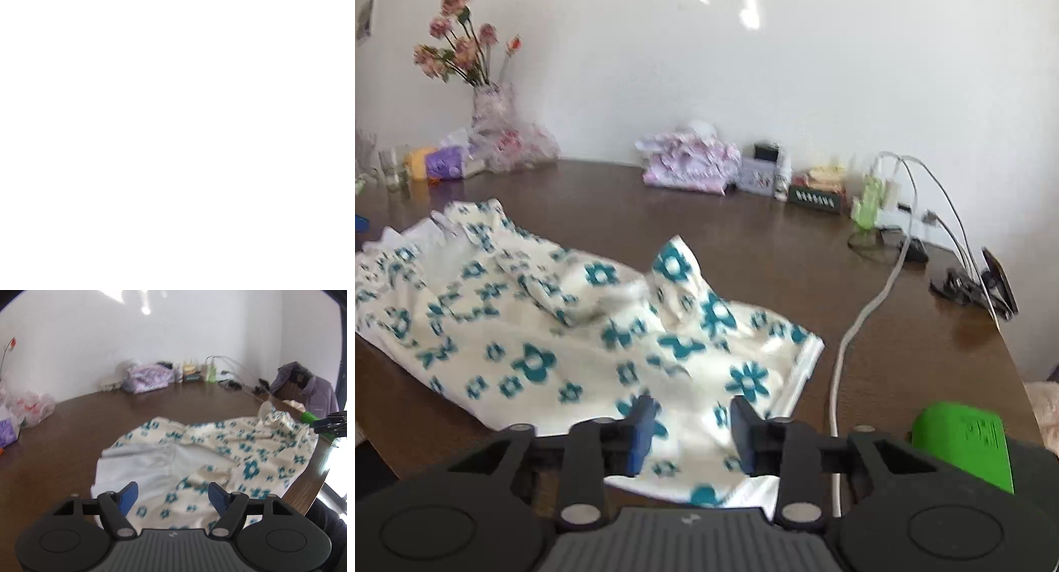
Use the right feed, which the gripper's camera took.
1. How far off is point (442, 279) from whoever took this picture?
Maybe 31.9 cm.
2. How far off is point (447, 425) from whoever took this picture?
Maybe 18.1 cm.
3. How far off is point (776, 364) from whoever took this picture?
Maybe 25.8 cm.
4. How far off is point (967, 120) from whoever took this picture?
Maybe 57.7 cm.
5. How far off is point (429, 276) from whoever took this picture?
Maybe 31.9 cm.
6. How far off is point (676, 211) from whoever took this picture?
Maybe 58.3 cm.
